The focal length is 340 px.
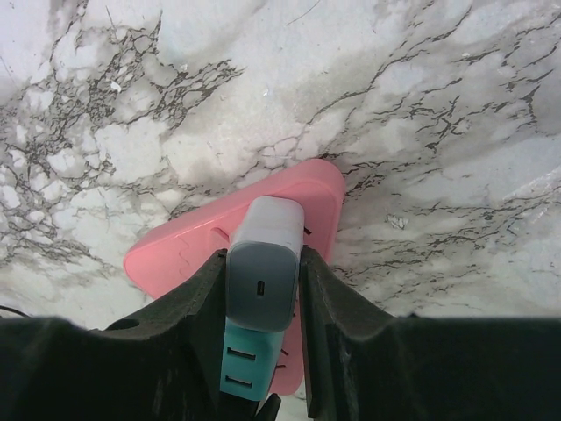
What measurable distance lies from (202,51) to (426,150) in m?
0.13

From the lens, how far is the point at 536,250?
0.16 meters

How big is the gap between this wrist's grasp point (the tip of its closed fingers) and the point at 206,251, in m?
0.05

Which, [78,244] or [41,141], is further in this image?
[78,244]

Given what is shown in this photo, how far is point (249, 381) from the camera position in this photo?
0.503 ft

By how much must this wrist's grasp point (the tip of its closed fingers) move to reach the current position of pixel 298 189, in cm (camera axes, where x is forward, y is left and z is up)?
(0.6, -1.3, 3.0)

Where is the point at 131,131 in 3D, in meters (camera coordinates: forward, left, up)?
(0.227, 0.101, 0.054)

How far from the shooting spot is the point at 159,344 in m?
0.06

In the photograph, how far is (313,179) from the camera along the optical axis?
15.2 centimetres

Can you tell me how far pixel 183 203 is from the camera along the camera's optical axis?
0.764ft

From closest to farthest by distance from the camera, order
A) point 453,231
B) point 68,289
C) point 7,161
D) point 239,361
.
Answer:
point 239,361
point 453,231
point 7,161
point 68,289

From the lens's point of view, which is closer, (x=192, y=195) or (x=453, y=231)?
(x=453, y=231)

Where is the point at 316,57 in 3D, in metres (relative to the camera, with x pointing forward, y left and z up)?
(0.169, -0.016, 0.077)

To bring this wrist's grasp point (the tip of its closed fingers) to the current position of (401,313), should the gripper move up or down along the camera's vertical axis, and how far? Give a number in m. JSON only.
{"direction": "down", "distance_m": 0.040}

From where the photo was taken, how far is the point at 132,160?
236 mm

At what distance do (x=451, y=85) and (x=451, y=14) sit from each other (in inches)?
1.13

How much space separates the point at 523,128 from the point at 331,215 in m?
0.09

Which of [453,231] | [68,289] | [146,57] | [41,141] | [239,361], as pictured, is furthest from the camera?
[68,289]

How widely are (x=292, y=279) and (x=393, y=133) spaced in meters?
0.09

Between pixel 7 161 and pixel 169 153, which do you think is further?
pixel 7 161

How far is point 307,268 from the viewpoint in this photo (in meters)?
0.12

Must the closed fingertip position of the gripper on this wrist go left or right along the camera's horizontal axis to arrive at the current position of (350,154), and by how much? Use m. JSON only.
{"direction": "right", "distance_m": 0.041}

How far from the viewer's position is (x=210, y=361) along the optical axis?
101 mm

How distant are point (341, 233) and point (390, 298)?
0.05m

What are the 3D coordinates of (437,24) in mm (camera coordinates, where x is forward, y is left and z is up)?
(147, -67, 81)

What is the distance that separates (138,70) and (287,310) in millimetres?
172

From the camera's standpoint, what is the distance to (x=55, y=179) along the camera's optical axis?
0.893 feet
